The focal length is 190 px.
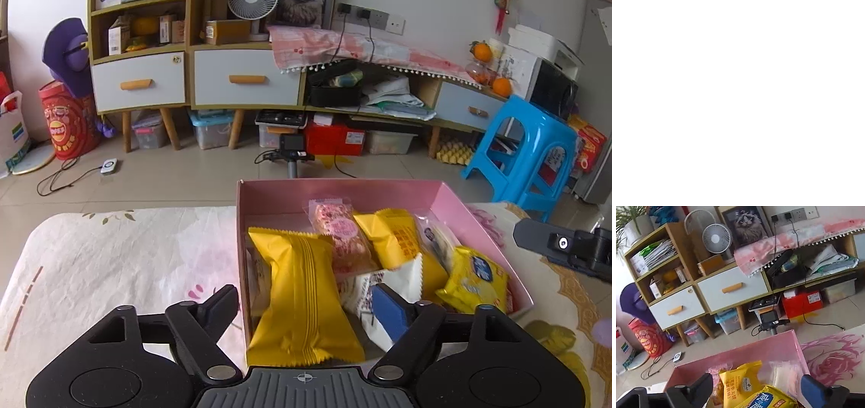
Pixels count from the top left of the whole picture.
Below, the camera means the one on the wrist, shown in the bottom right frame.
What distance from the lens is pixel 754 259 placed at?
98.2 centimetres

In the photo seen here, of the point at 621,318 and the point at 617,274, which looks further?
the point at 621,318

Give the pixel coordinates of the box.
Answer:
(777, 346)

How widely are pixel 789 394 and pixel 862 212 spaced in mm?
1348

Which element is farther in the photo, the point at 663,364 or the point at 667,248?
the point at 663,364

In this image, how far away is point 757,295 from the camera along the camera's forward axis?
1072 mm

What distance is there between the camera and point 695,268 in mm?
1134

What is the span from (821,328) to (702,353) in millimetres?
733

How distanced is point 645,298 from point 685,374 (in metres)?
0.985

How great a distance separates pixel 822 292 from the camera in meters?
1.063

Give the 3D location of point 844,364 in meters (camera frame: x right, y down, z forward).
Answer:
(0.160, 0.085, 0.248)

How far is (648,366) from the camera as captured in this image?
1317 mm

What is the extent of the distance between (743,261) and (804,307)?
0.436 metres

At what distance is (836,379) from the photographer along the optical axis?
0.230 meters

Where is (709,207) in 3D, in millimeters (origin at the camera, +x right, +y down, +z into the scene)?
(-223, -689, 1142)

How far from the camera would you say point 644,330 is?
1.316 metres

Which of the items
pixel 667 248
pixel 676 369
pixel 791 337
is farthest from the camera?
pixel 667 248

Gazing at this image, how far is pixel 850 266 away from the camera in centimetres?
88.9
